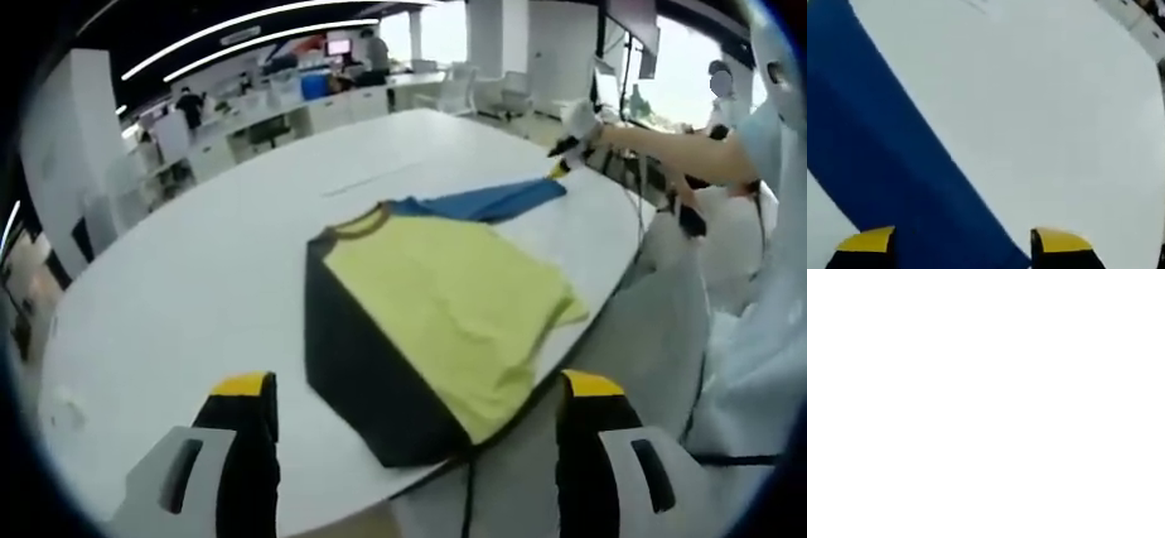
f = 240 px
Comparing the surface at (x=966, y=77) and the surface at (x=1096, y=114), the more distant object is the surface at (x=1096, y=114).
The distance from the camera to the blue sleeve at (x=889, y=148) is nineteen centimetres.
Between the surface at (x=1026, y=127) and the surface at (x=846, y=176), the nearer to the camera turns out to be the surface at (x=846, y=176).
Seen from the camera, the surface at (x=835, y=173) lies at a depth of sixteen centimetres.
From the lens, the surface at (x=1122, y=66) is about fifty-one centimetres away.
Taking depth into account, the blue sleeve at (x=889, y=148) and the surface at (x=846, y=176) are four centimetres apart.
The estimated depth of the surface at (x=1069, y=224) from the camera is twenty-three centimetres.
